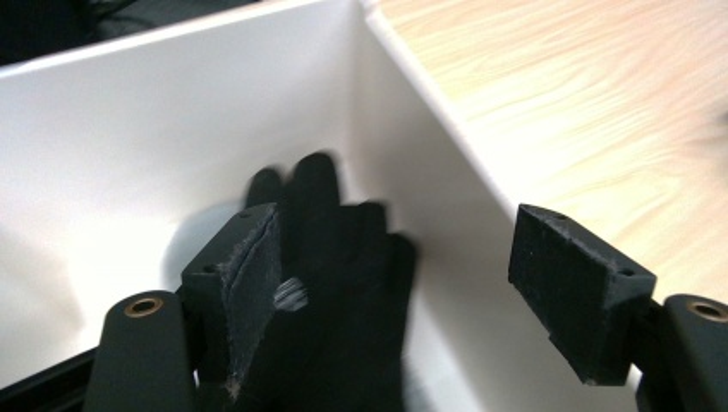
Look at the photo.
- pixel column 661, row 103 range from camera: 37.3 centimetres
- camera-to-pixel column 76, row 138 distance: 18.2 centimetres
- larger camera distance pixel column 136, row 328 or pixel column 321, row 380: Pixel column 321, row 380
- deeper of pixel column 162, row 212 and pixel column 562, row 110: Pixel column 562, row 110
- depth reading for pixel column 299, row 127: 25.3 centimetres
